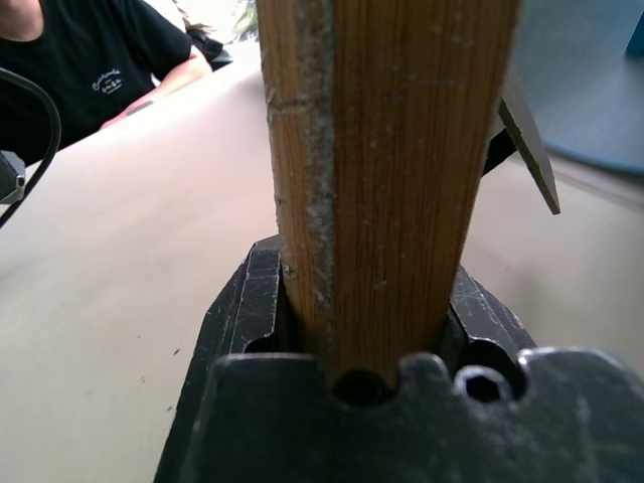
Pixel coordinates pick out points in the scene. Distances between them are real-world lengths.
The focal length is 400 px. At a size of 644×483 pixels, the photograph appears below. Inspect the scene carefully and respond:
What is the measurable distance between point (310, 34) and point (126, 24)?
971 mm

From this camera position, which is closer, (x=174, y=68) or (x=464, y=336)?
(x=464, y=336)

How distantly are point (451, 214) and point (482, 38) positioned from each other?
0.98 inches

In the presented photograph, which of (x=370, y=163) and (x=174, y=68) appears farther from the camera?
(x=174, y=68)

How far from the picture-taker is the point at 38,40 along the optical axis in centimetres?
76.5

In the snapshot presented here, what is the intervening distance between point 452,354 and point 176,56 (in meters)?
0.97

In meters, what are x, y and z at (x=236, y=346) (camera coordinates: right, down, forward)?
(-0.012, 0.016, 0.061)

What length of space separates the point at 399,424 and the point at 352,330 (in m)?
0.02

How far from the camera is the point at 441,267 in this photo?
0.06 meters

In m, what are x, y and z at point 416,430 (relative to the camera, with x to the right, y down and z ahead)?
(0.012, 0.023, 0.047)

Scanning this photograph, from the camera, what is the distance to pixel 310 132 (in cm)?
6.0

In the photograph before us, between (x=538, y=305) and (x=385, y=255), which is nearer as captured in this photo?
(x=385, y=255)

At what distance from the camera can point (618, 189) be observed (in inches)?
6.70

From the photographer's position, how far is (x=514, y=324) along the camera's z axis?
66 mm

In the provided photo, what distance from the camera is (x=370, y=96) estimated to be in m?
0.06

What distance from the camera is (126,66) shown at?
0.84 meters

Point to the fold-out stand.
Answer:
(528, 140)

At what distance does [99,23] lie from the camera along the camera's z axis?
0.81 meters
